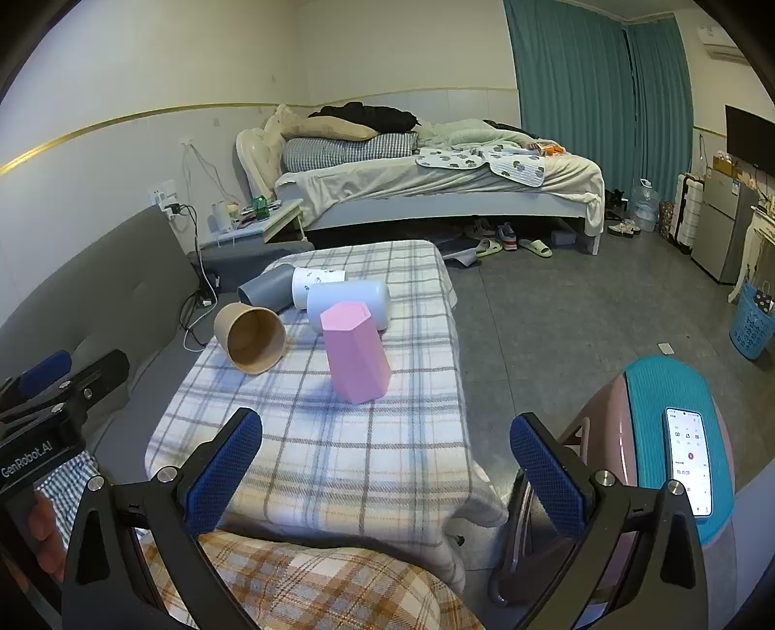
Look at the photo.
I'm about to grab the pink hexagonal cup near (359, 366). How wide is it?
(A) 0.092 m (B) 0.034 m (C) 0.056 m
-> C
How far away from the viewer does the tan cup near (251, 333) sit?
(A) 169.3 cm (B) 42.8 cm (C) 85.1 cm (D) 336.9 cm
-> B
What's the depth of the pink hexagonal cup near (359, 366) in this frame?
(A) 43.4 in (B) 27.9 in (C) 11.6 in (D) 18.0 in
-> C
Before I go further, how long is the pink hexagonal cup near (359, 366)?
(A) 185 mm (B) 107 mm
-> B
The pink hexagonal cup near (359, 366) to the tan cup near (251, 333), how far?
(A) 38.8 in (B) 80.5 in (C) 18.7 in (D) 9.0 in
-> D
